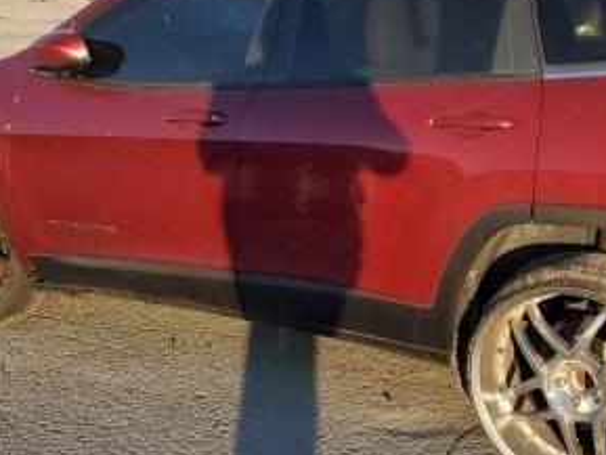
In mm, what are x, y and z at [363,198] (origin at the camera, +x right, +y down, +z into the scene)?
(211, -101, 3252)

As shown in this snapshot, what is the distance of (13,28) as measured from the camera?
2173 centimetres

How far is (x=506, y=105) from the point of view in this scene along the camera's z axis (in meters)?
2.95

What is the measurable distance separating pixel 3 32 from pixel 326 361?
60.5 feet

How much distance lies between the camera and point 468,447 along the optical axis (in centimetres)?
331

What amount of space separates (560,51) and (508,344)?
3.19 ft

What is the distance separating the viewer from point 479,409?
3.14m

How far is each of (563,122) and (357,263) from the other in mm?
904

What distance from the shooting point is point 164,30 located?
3.87 metres

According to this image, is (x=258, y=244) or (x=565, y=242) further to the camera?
(x=258, y=244)

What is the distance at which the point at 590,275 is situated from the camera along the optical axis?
111 inches

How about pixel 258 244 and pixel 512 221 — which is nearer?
pixel 512 221

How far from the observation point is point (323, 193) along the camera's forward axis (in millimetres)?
3342

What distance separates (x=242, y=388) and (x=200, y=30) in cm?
143

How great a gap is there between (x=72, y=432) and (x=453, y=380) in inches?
56.2

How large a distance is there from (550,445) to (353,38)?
1564 mm

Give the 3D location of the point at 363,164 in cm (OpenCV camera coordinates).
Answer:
(21, -21, 322)

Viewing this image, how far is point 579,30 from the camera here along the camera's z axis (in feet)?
9.52

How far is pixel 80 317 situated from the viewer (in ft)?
15.3

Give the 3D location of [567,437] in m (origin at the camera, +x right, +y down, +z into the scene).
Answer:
(0.85, 0.67, 2.97)

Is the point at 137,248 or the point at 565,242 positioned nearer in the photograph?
the point at 565,242
